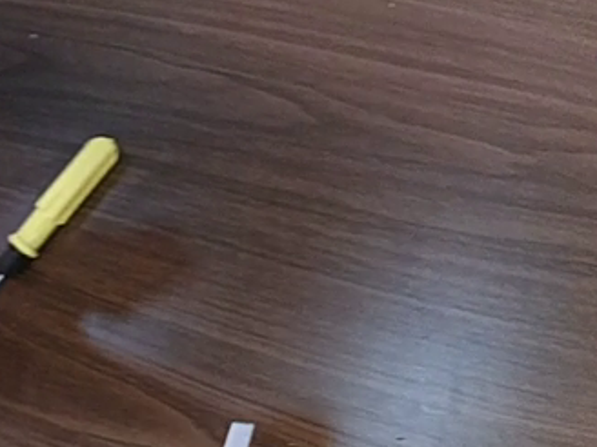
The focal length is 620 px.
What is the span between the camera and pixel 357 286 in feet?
1.02

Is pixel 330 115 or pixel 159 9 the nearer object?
pixel 330 115

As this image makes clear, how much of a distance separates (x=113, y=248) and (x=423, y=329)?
17.2cm

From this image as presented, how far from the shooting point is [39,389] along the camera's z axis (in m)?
0.31

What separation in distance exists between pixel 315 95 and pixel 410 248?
0.10 m

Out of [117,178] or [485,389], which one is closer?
[485,389]

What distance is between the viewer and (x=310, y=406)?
29.4 centimetres

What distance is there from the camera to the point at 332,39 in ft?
1.18

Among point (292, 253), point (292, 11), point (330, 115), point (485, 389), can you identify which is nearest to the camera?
point (485, 389)

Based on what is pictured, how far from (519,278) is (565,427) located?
0.258 ft

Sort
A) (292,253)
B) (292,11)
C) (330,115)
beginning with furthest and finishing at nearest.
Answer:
(292,11) → (330,115) → (292,253)

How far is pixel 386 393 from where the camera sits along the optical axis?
0.958 ft

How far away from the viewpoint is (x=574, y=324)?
29.2cm

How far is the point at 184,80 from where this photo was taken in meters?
0.36

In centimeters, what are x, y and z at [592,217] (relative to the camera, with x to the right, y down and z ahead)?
(15.8, -0.3, 30.8)

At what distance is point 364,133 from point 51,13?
0.24 m

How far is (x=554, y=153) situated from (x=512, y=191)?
0.04m

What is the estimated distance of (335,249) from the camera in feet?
1.04

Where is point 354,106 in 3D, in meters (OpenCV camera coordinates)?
(0.032, -0.066, 0.344)

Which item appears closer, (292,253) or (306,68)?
(292,253)

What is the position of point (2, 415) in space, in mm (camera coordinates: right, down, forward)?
(-163, 110, 307)

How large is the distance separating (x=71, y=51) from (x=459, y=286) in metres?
0.28

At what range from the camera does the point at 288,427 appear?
0.29 meters
